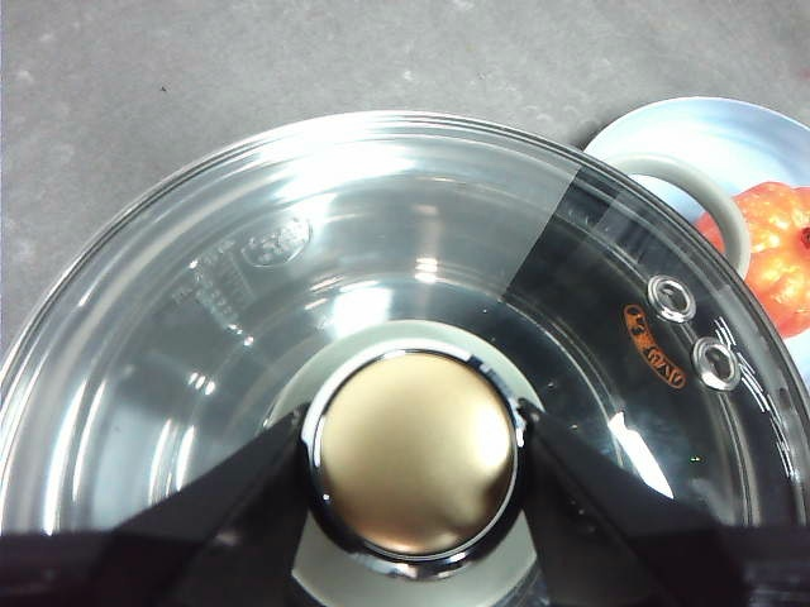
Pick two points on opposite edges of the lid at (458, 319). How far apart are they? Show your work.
Physical span ≈ 22.7 cm
Edges: (31, 324), (762, 316)
Apparent span = √((762 - 31)² + (324 - 316)²) = 731 px
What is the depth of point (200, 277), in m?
0.196
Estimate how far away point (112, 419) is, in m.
0.187
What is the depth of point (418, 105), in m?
0.376
